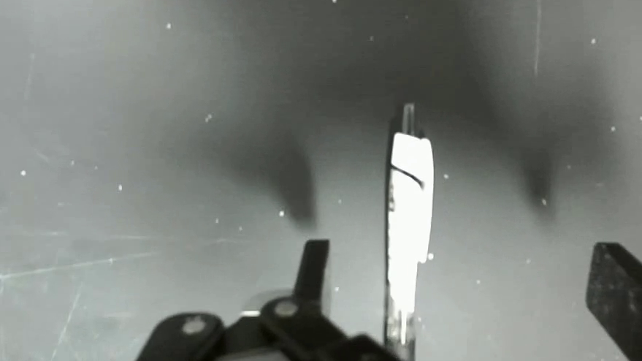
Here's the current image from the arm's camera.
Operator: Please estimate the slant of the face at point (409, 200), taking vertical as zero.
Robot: Approx. 88 deg.
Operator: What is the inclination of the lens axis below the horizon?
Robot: Approx. 74 deg.
